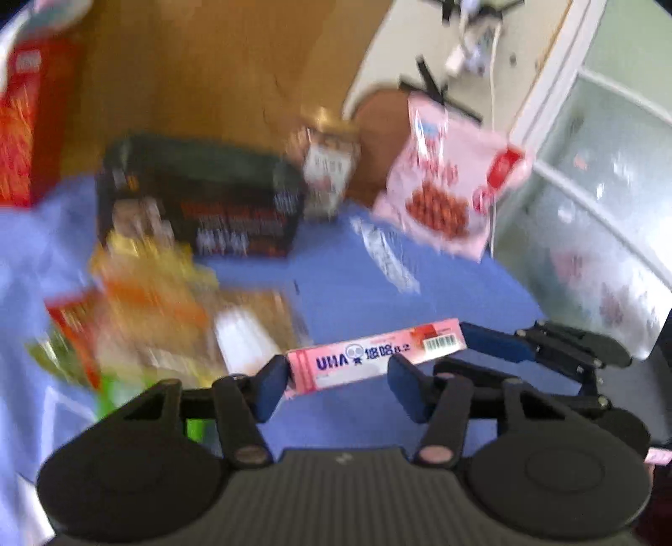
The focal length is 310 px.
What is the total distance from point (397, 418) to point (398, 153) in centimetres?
43.6

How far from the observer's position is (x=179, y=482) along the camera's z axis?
47 millimetres

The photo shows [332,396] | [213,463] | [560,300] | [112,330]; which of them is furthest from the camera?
[560,300]

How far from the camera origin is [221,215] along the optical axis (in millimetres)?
259

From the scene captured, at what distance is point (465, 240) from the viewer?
521 mm

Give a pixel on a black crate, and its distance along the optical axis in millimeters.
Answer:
(202, 198), 241 millimeters

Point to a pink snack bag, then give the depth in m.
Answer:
(445,185), 0.463 m

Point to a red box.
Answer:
(21, 122)

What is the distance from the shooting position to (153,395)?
8.1 cm

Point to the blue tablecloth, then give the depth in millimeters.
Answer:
(357, 269), 365 millimeters

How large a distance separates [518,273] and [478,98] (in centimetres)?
38.5

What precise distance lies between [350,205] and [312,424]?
392 millimetres

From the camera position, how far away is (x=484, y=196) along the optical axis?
1.508 ft

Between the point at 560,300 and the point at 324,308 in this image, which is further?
the point at 560,300

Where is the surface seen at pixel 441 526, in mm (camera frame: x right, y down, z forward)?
(16, 39, 39)

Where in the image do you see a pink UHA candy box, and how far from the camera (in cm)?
(378, 355), 16.3 cm

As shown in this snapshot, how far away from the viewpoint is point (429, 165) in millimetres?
460

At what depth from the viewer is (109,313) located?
143 millimetres

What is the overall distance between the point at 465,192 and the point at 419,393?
44.2 centimetres

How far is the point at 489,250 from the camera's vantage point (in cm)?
58.4

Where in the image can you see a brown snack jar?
(330,172)

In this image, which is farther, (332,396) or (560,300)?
(560,300)

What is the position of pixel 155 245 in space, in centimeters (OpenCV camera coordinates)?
(-15.8, -3.7, 22.8)
